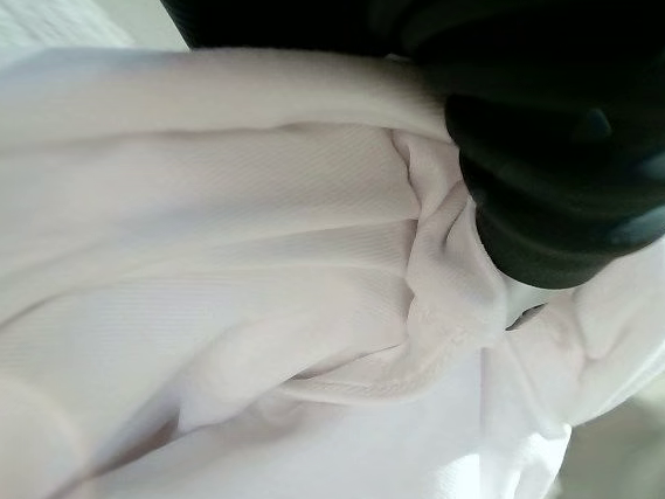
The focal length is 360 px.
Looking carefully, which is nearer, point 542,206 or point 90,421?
point 542,206

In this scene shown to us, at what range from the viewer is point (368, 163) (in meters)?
0.076

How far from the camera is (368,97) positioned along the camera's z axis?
0.237 ft

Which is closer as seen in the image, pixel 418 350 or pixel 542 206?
pixel 542 206

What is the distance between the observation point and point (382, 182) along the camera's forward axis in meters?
0.078

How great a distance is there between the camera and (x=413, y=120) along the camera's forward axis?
7.3 centimetres

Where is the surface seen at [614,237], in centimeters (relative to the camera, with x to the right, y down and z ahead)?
(5.2, -0.2, 6.5)

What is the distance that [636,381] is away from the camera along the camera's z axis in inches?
3.67

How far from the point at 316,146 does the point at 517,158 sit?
3.7cm

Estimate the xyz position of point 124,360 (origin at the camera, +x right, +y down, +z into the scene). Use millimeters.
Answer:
(-52, 28, 94)

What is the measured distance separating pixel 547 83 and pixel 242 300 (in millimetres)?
72

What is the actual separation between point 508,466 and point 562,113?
107 millimetres

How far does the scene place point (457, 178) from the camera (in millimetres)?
74

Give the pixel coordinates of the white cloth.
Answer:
[262, 320]

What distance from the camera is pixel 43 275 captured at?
0.088 metres

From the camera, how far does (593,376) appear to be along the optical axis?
0.096m

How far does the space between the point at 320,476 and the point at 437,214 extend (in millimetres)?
76

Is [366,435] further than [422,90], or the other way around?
[366,435]
